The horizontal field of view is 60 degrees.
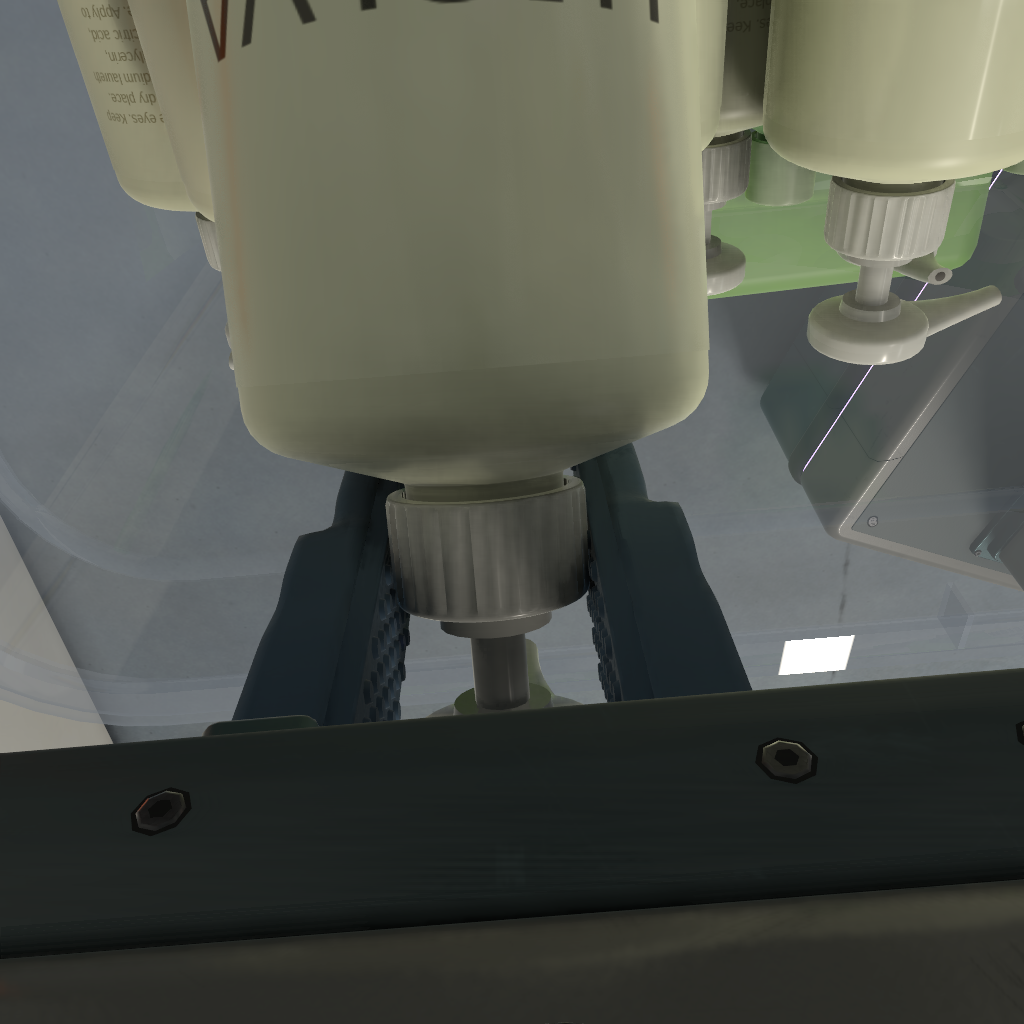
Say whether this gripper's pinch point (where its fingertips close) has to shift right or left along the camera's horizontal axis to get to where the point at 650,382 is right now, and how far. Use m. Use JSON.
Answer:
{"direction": "right", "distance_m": 0.020}

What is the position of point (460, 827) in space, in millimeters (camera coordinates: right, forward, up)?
(-4, 67, -24)

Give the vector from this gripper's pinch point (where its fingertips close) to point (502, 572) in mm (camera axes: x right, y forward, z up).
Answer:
(2, -46, -13)

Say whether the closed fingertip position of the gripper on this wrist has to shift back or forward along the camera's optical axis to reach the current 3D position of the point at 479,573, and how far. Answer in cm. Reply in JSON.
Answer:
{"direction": "back", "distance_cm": 4.6}

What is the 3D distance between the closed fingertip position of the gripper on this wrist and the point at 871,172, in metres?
0.11

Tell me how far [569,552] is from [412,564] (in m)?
0.02

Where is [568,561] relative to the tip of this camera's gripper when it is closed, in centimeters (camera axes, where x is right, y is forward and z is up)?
(1.1, -4.2, -1.2)

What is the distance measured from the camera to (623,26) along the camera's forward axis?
0.10 m

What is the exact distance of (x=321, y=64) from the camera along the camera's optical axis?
9.1cm

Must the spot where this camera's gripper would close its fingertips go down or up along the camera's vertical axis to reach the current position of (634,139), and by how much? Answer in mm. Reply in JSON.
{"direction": "up", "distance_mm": 36}

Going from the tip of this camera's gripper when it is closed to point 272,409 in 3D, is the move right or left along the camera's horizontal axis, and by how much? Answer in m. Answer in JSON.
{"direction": "left", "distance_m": 0.025}

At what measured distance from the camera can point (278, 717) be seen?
0.09 metres

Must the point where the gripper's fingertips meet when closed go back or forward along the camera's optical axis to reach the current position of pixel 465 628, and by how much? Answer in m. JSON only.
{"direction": "back", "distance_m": 0.038}

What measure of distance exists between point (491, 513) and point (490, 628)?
0.02 meters

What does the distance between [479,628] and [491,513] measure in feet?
0.06

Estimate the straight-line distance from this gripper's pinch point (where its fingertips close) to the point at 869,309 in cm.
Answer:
13.4

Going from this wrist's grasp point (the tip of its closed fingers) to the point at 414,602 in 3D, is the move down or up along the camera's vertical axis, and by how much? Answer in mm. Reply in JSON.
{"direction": "down", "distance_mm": 18}

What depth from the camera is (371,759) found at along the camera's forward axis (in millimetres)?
74

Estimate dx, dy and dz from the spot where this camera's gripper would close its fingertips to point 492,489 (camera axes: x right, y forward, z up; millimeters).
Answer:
(1, -45, -2)

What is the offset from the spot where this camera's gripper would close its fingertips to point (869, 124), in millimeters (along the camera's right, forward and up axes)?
(80, 24, 78)
